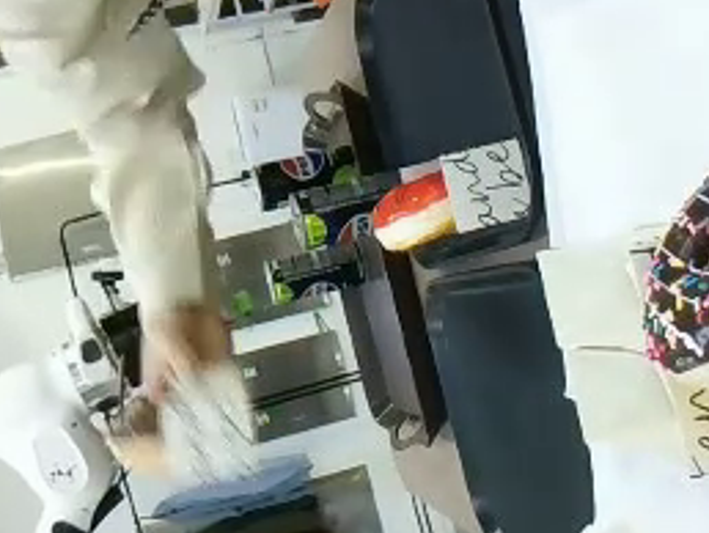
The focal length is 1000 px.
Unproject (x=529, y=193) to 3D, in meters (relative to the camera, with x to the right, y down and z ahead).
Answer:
(0.112, -0.048, 0.633)

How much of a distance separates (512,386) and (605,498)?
0.712 ft

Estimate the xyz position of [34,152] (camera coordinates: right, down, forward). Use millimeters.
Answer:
(-1521, -551, 4549)

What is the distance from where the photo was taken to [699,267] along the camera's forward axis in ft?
1.075

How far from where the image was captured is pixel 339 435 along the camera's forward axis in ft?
15.261

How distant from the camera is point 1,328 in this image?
176.99 inches

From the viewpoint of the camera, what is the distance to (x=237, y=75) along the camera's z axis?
15.168 ft

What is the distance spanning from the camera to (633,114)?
1.461 feet

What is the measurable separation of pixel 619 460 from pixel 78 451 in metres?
0.701

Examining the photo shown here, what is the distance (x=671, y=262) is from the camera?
0.342 metres

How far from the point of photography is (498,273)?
2.344 ft

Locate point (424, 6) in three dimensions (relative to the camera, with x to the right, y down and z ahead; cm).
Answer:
(5.1, -19.7, 73.4)

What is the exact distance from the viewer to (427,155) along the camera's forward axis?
31.82 inches

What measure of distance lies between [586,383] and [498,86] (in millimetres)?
219

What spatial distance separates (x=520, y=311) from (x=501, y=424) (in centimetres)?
13.3

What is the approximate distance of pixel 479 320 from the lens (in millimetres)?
784

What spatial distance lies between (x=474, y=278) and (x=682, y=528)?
334mm
